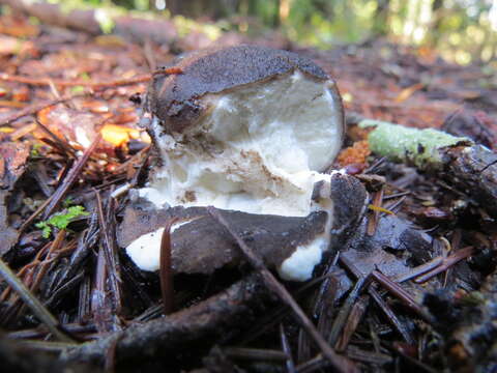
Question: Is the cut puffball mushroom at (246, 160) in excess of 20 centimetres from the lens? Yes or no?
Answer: no

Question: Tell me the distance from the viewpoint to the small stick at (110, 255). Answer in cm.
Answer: 7.7 centimetres

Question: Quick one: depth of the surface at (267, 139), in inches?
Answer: 3.2 inches

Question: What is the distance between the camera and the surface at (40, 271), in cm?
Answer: 7.3 centimetres

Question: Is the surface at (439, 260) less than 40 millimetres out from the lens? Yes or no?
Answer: no

